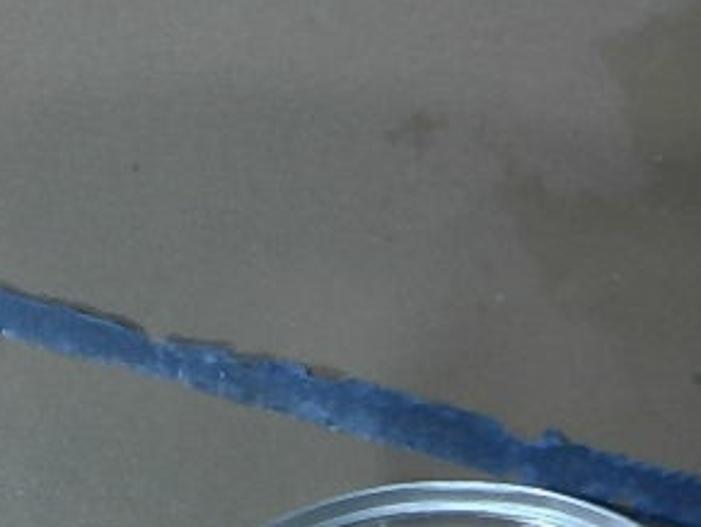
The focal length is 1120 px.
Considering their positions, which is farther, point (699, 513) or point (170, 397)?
point (170, 397)

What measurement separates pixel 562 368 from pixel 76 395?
8.8 cm

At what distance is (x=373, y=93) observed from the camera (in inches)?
6.80

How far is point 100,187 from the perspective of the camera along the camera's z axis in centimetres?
19.2

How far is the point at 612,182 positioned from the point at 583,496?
53 millimetres

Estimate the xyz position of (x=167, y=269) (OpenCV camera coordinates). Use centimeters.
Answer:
(-3.1, 0.1, 19.3)

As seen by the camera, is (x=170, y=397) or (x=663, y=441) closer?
(x=663, y=441)

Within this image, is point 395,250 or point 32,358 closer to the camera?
point 395,250

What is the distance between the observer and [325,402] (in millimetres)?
193

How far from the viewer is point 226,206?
7.34 inches

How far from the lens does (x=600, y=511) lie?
173 millimetres

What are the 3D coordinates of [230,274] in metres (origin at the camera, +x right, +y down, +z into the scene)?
(-0.020, 0.002, 0.190)

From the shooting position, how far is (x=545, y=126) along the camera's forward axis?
167 millimetres

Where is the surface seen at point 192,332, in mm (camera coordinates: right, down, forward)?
(-27, 12, 196)

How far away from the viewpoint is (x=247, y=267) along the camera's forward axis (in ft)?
0.619

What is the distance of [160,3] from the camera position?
17.8cm

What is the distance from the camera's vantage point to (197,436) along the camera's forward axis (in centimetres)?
20.2

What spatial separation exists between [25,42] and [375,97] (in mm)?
61

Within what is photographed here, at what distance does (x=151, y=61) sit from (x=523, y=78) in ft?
0.199

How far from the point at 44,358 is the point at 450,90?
90mm
